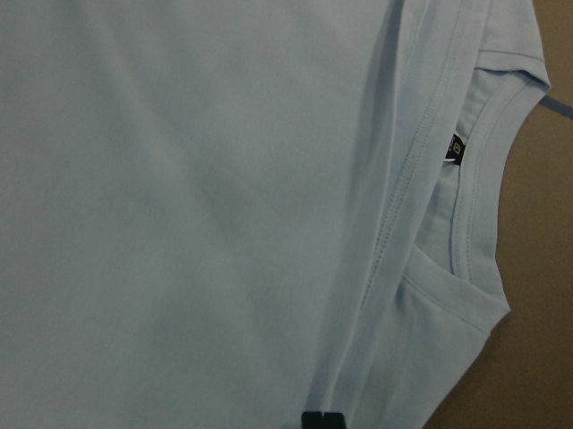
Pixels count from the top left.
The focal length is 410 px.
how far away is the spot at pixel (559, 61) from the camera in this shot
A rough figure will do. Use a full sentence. Seen from the camera, the spot at pixel (559, 61) lies at a depth of 0.29 metres.
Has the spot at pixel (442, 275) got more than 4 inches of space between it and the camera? yes
